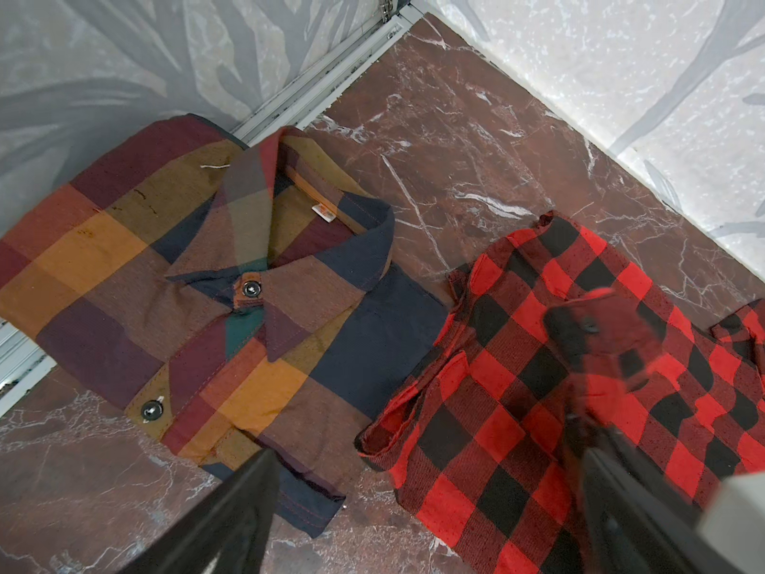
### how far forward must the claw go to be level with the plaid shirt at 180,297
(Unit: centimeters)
14.8 centimeters

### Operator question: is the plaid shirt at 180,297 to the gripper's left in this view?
yes

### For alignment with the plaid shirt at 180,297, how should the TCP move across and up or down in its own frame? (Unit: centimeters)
left: 18.0 centimeters / down: 2.5 centimeters

